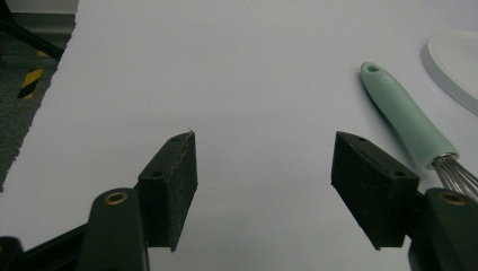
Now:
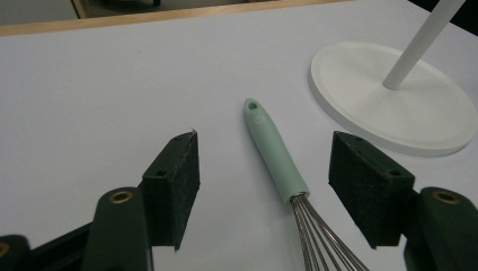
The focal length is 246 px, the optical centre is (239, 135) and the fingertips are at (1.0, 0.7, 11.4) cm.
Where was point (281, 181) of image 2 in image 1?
[419, 141]
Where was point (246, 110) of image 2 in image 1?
[365, 72]
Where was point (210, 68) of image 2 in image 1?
[318, 32]
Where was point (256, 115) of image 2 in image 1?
[382, 76]
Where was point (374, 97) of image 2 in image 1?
out of view
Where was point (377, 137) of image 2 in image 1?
out of view
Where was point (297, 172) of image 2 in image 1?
[437, 131]
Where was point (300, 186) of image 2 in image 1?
[446, 147]
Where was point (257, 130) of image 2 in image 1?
[383, 89]
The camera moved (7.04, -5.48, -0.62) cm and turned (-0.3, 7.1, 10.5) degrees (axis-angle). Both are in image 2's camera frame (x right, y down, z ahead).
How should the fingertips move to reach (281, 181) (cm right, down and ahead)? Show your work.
In image 1: (419, 141)
Lens distortion: small
With the camera's turn undone = (419, 141) rotated by (0.3, -7.1, -10.5) degrees = (374, 112)
Disparity in x = 374 − 281 = 93 px
Pixels from centre = 374 − 239 = 135 px
Depth = (focal length × move right − pixels from centre × move ahead) ÷ disparity = (246 × 7.04 − 135 × (-0.62)) ÷ 93 = (1731.84 − (-83.7)) ÷ 93 = 1815.54 ÷ 93 = 19.5 cm
Right of the camera = (x − centre x) × depth ÷ focal length = (281 − 239) × 19.5 ÷ 246 = 3.3 cm
Down from the camera = (y − centre y) × depth ÷ focal length = (181 − 135) × 19.5 ÷ 246 = 3.6 cm
Offset = (right, down, depth) − fingertips = (3.3, 3.6, 19.5) − (1.0, 0.7, 11.4) = (2.3, 2.9, 8.1) cm
Is that point where the fingertips would close? no
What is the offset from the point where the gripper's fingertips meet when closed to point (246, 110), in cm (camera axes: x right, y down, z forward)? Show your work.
In image 1: (365, 72)
Lens distortion: small
With the camera's turn undone = (365, 72) rotated by (0.3, -7.1, -10.5) degrees = (316, 56)
Disparity in x = 316 − 246 = 70 px
Pixels from centre = 316 − 239 = 77 px
Depth = (focal length × move right − pixels from centre × move ahead) ÷ disparity = (246 × 7.04 − 77 × (-0.62)) ÷ 70 = (1731.84 − (-47.74)) ÷ 70 = 1779.58 ÷ 70 = 25.4 cm
Right of the camera = (x − centre x) × depth ÷ focal length = (246 − 239) × 25.4 ÷ 246 = 0.7 cm
Down from the camera = (y − centre y) × depth ÷ focal length = (110 − 135) × 25.4 ÷ 246 = -2.6 cm
Offset = (right, down, depth) − fingertips = (0.7, -2.6, 25.4) − (1.0, 0.7, 11.4) = (-0.3, -3.3, 14.0) cm
Is that point where the fingertips would close? no
